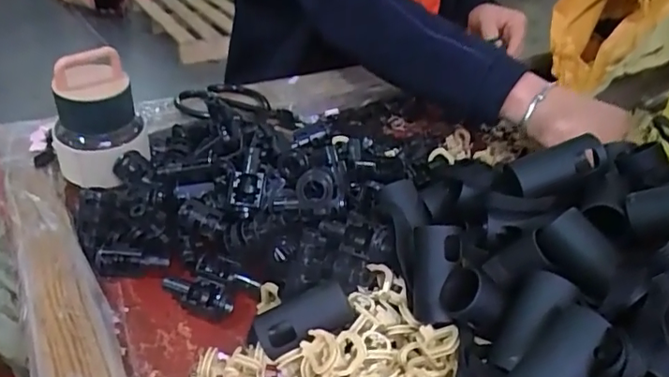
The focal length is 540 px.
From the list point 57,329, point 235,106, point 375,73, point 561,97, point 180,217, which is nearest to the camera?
point 57,329

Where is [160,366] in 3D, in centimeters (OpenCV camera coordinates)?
(-11.5, 11.7, 35.8)

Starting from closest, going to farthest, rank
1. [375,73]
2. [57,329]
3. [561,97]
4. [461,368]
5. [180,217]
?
1. [461,368]
2. [57,329]
3. [180,217]
4. [561,97]
5. [375,73]

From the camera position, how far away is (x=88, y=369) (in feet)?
1.085

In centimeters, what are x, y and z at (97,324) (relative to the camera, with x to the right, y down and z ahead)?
(-16.0, 9.2, 36.6)

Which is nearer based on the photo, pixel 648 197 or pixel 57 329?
pixel 648 197

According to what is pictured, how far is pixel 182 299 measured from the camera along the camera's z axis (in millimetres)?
391

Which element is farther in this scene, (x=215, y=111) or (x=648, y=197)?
(x=215, y=111)

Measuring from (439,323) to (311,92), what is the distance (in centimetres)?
38.9

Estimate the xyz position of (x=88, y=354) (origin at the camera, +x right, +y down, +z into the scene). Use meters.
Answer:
(-0.155, 0.105, 0.340)

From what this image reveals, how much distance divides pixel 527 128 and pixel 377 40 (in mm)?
209

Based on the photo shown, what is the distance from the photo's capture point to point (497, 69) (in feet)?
2.257

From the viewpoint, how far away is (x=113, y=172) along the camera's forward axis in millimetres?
477

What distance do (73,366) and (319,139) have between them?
0.866 feet

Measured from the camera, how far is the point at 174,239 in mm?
433

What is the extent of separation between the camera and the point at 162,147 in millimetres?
559

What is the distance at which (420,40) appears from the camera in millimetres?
634

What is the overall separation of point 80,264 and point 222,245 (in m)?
0.106

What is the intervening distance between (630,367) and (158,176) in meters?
0.365

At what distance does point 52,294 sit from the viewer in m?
0.384

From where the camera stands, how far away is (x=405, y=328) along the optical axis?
35.4cm

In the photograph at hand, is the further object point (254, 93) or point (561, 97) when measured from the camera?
point (254, 93)

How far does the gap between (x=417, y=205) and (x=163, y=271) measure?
202mm
